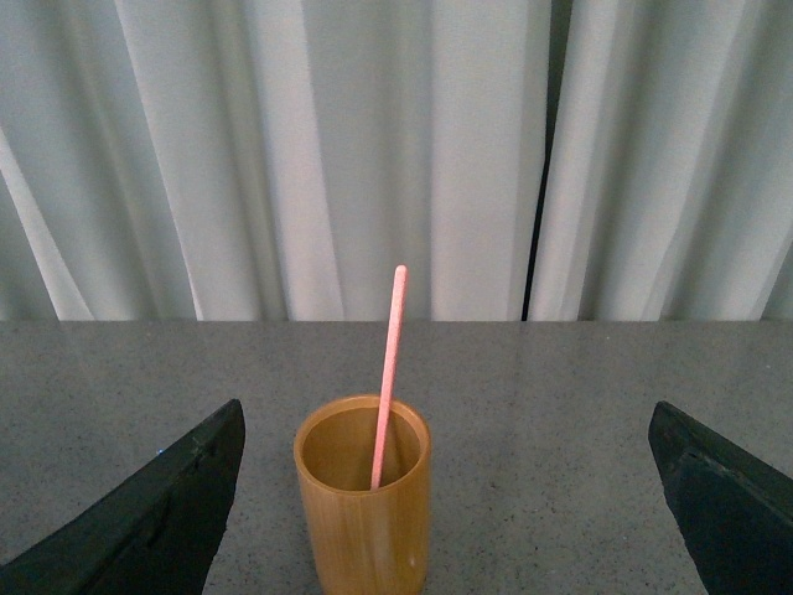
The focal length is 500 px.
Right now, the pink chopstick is 20.9 centimeters from the gripper tips.
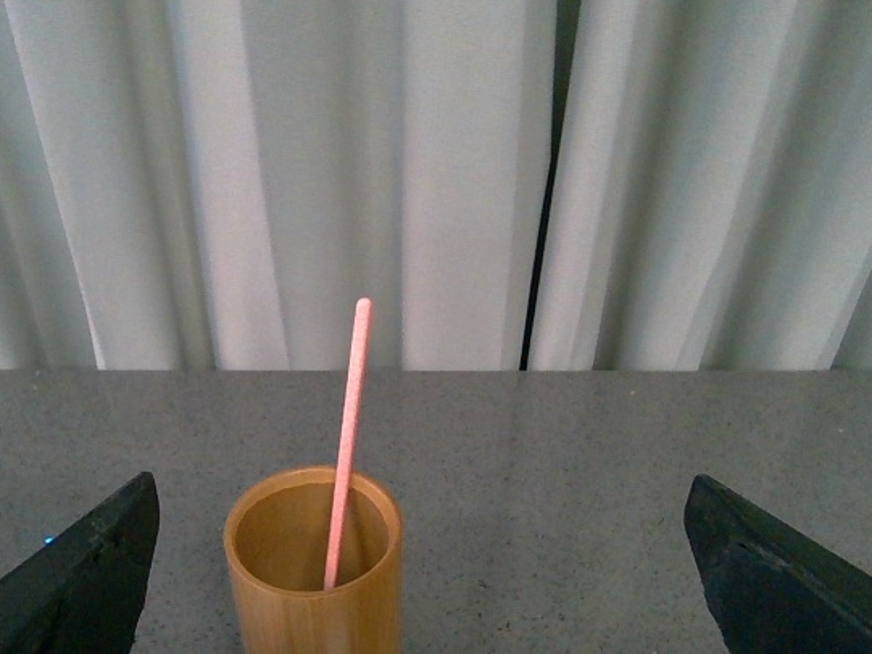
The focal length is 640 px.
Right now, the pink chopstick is 19.8 centimeters from the gripper tips.
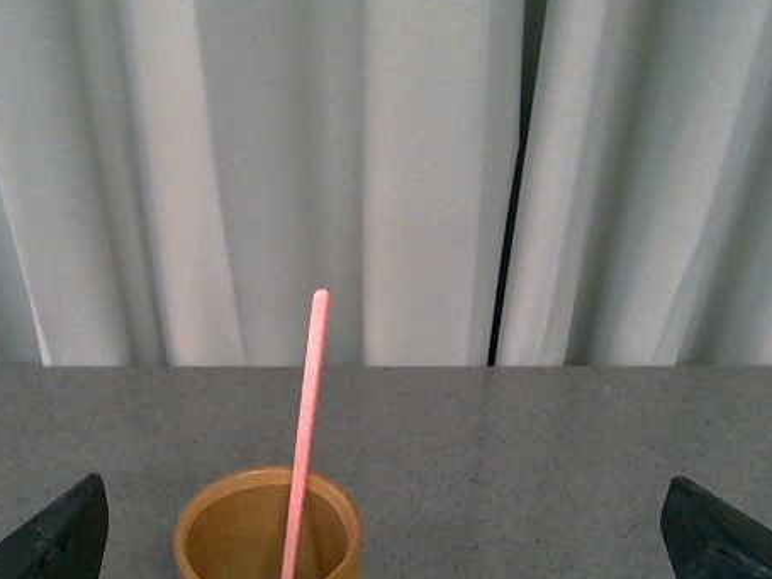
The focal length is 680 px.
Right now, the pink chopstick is 21.2 centimeters from the gripper tips.
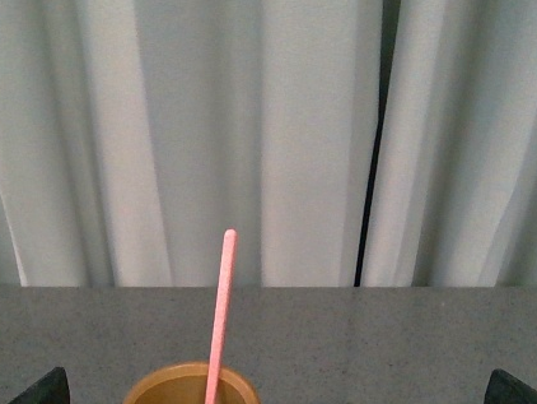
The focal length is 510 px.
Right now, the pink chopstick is 21.9 centimeters from the gripper tips.
